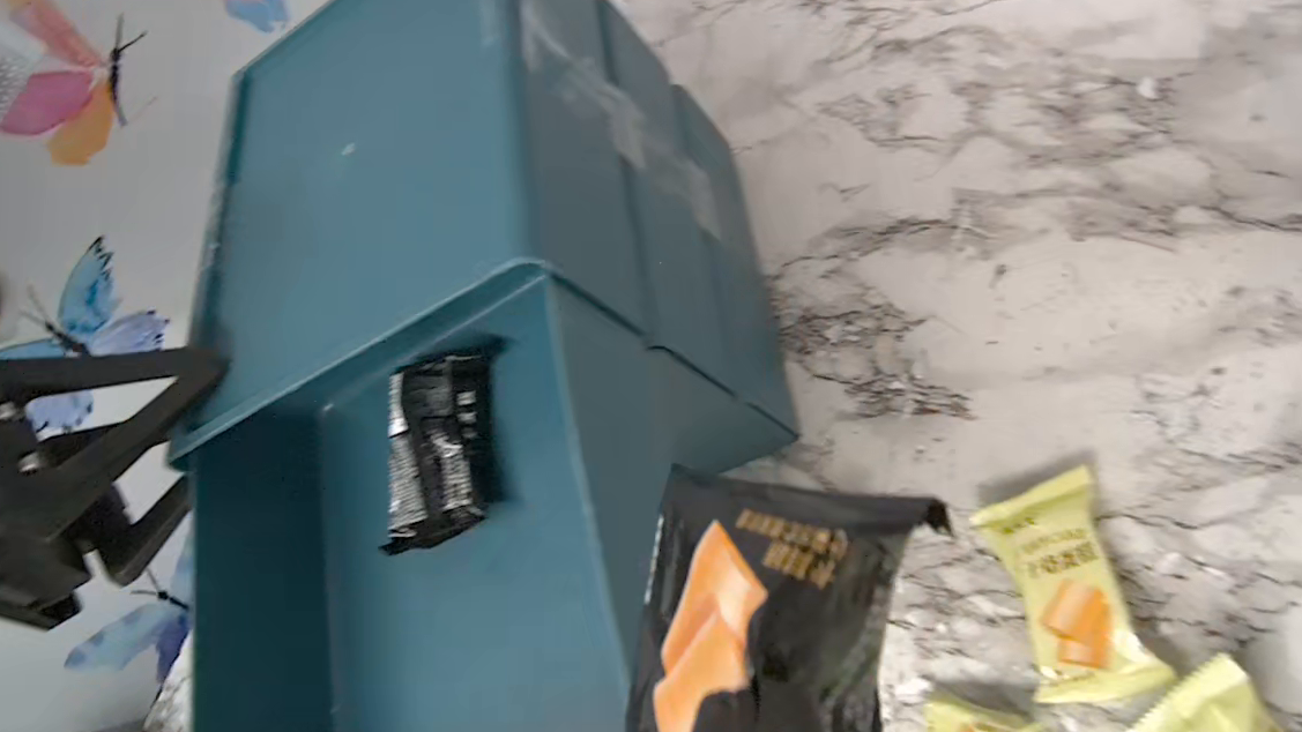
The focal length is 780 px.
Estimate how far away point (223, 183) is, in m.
0.362
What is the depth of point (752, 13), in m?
0.570
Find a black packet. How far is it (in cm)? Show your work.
Location: (440, 389)
Opposite edges: (390, 450), (495, 456)
Size in the image = √((495 − 390)² + (456 − 450)²) = 105 px
Real size ≈ 4.2 cm
Distance = focal length × real size ÷ size in the image = 780 × 4.2 ÷ 105 = 31.2 cm
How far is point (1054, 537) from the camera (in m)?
0.336
